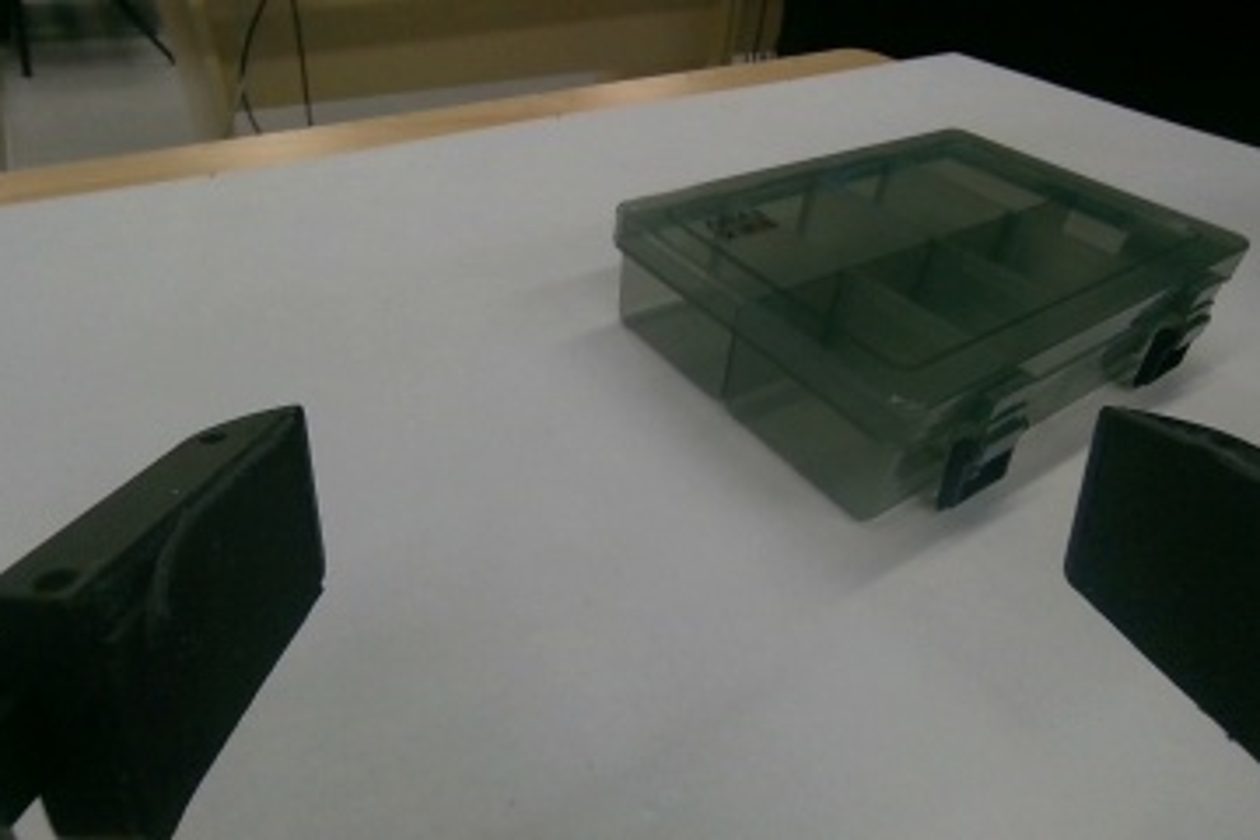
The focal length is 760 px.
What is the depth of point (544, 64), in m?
1.63
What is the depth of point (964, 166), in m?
0.34
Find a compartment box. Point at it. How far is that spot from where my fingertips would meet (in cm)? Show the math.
Where the fingertips would meet: at (679, 433), depth ≈ 11.2 cm
Compartment box: at (841, 288), depth ≈ 24.5 cm
Ahead = object depth − fingertip depth = 24.5 − 11.2 = 13.3 cm
Right of the fingertips ≈ 6.4 cm
Down from the fingertips ≈ -4.4 cm
Straight-line distance = √(ahead² + right² + down²) = √(13.3² + 6.4² + (-4.4)²) = 15.4 cm
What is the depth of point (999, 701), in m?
0.18
